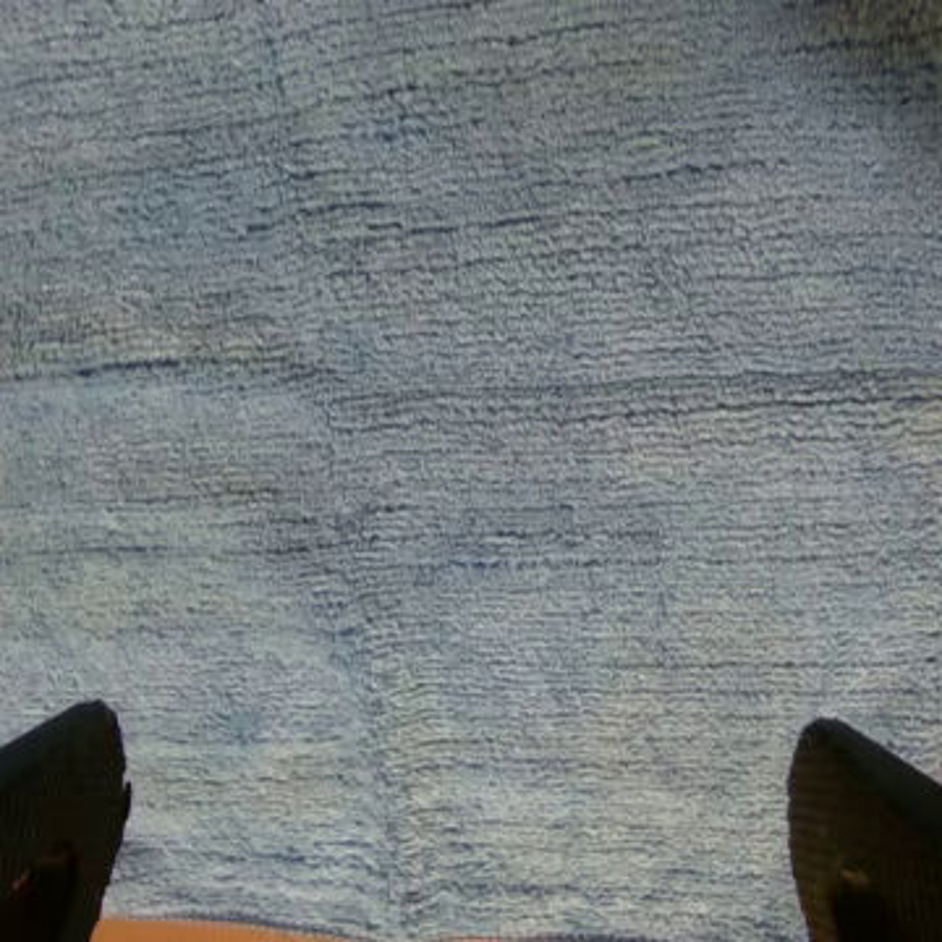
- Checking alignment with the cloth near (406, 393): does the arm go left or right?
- Left
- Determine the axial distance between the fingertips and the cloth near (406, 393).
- Approx. 12.1 centimeters
